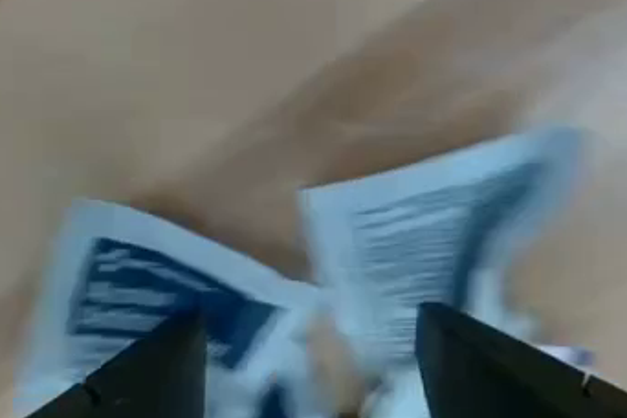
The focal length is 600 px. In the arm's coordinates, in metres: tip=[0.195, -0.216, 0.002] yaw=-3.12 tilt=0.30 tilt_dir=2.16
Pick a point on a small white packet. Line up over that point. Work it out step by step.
Small white packet: pixel (420, 230)
Where the gripper would land: (305, 317)
Offset right in the picture ≈ 0.020 m
Offset up in the picture ≈ 0.017 m
Picture right, in the arm's axes = (cos(yaw), sin(yaw)) = (cos(-3.12), sin(-3.12)) = (-1.000, -0.022)
Picture up, in the arm's axes = (-sin(yaw), cos(yaw)) = (0.022, -1.000)
Move = offset right × picture right + offset up × picture up = 0.020 × (-1.000, -0.022) + 0.017 × (0.022, -1.000) = (-0.020, -0.017) m
Target = tip + move = (0.195, -0.216) + (-0.020, -0.017) = (0.175, -0.233) m
Distance to move = √((-0.020)² + (-0.017)²) = 0.026 m
Lined up already (within 0.02 m)? 0.026 ≥ 0.02, so no
